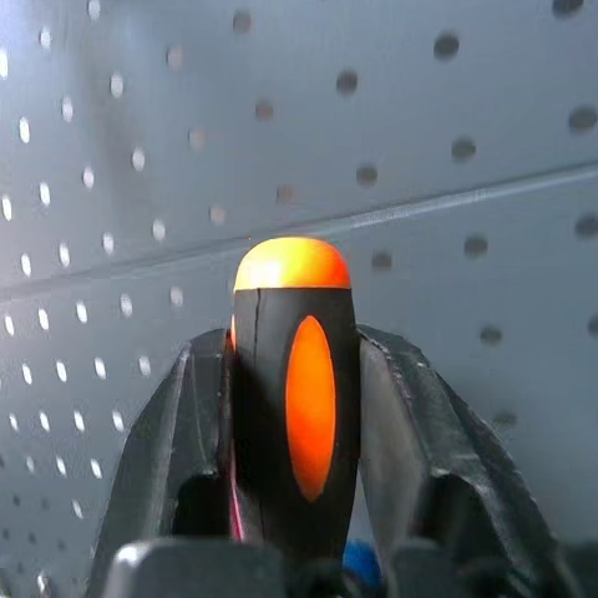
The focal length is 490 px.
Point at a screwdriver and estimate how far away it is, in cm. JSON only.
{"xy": [294, 388], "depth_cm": 8.3}
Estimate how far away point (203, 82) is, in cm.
15.0
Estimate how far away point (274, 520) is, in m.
0.09
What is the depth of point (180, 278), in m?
0.17
